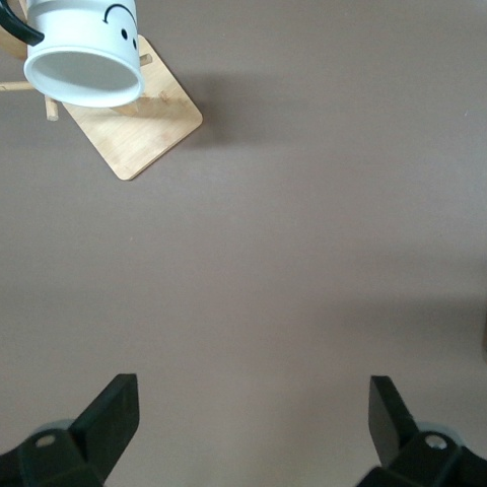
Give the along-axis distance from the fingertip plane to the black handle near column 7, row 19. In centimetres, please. 12.9 centimetres
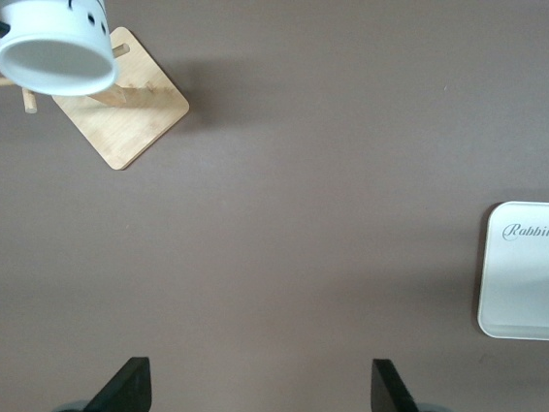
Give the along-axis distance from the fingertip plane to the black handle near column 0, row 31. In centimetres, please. 13.5 centimetres
